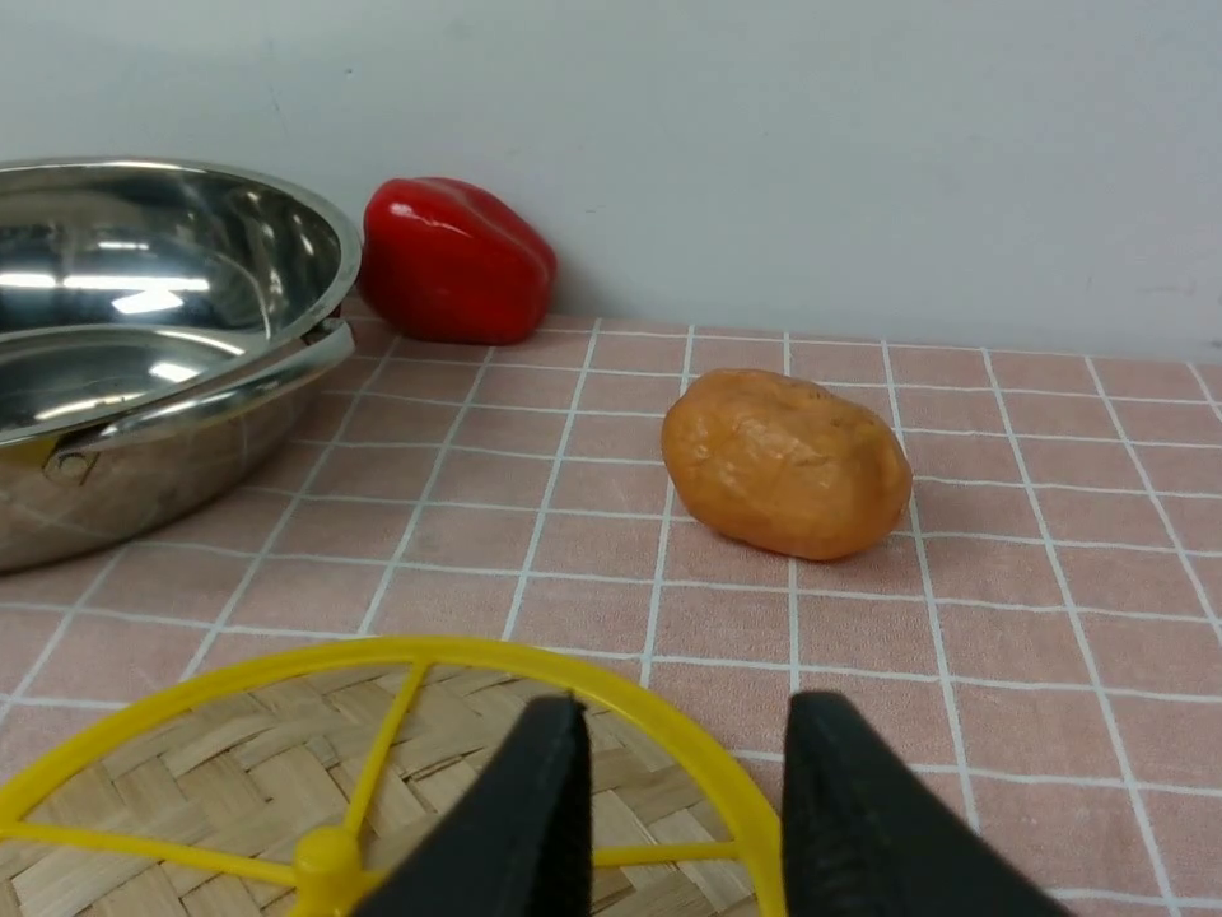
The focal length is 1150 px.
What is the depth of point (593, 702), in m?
0.321
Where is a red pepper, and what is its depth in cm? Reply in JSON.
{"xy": [456, 263], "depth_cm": 49.6}
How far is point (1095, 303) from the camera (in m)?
0.533
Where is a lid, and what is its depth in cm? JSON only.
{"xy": [232, 752], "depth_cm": 30.3}
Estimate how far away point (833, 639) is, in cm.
36.1
